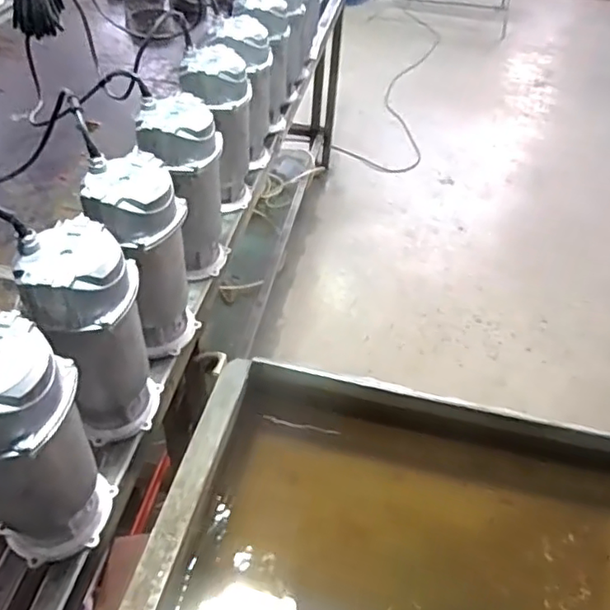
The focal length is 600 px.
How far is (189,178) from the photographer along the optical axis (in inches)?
36.81

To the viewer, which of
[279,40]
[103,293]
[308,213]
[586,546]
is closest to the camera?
[103,293]

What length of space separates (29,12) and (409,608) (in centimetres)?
113.0

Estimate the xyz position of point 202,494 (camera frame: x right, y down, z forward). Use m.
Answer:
(-0.138, 0.254, 0.811)

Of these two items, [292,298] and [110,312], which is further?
[292,298]

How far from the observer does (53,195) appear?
4.364ft

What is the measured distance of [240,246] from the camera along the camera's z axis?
2.52m

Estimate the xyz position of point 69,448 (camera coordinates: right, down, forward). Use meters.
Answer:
(-0.247, 0.151, 0.632)

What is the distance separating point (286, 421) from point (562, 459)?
1.525 feet

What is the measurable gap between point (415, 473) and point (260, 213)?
69.08 inches

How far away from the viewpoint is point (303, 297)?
2.29 metres

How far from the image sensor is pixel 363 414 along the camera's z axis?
104.3cm

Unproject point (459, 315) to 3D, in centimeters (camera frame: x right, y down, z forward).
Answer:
(56.4, 3.8, 220.1)

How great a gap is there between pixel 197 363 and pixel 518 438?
1.946ft

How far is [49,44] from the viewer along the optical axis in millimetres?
1809

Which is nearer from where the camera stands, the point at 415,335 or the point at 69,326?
the point at 69,326

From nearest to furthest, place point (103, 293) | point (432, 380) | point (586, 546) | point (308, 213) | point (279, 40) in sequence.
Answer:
point (103, 293) → point (586, 546) → point (279, 40) → point (432, 380) → point (308, 213)

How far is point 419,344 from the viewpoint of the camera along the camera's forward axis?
2.14 m

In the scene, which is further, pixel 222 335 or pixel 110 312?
pixel 222 335

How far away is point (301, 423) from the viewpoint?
1.03 metres

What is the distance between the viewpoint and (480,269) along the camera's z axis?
248.5 cm

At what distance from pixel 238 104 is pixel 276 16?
351 millimetres

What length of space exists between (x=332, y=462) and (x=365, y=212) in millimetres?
1826
